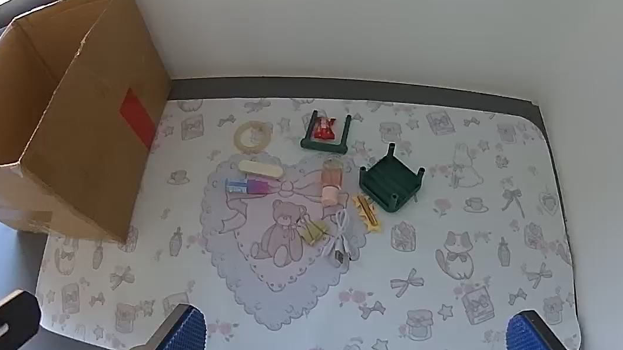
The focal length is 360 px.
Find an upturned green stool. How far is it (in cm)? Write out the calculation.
Position in the image: (390, 185)
Edges: (374, 163), (412, 197)
Apparent size = √((412 − 374)² + (197 − 163)²) = 51 px
Actual size ≈ 6.5 cm
Depth = focal length × actual size / apparent size = 360 × 6.5 / 51 = 45.9 cm
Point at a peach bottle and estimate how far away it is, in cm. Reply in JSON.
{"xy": [332, 182], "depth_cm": 45.6}
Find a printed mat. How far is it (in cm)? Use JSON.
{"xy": [471, 293], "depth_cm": 42.1}
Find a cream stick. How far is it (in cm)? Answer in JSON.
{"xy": [261, 169], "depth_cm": 44.4}
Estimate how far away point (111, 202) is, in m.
0.364
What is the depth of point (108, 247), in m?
0.395
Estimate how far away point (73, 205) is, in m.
0.292
